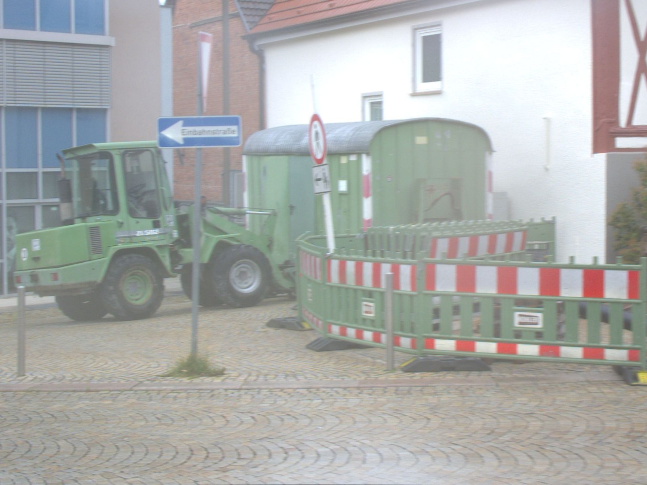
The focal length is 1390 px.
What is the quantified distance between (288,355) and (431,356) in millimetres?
2445

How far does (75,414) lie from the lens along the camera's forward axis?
11.5 m

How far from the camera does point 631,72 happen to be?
20858mm

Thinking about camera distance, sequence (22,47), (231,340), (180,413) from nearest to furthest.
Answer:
1. (180,413)
2. (231,340)
3. (22,47)

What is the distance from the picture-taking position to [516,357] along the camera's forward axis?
12740mm

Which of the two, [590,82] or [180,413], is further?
[590,82]

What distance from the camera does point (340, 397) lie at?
39.6ft

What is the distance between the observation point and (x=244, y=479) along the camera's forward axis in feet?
28.7

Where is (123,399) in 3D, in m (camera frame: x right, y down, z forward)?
(-1.81, 1.41, 12.46)

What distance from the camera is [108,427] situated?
10825 millimetres

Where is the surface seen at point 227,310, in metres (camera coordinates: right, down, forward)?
(-1.49, 1.05, 21.52)

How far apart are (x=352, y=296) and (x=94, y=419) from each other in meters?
4.03

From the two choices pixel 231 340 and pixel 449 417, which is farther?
pixel 231 340

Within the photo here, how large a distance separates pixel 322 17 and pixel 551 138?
328 inches

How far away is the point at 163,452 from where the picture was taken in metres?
9.75

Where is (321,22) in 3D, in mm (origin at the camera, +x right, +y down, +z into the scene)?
(-37, -4517, 28663)

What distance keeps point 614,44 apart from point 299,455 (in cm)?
1303

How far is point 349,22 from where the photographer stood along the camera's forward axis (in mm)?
27359

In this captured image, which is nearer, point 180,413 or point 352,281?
point 180,413

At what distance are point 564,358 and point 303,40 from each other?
1799 cm

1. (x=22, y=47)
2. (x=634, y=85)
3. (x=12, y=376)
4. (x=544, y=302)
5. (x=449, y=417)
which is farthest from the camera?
(x=22, y=47)

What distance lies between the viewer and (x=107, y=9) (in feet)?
110

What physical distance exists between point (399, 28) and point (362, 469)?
18262 millimetres
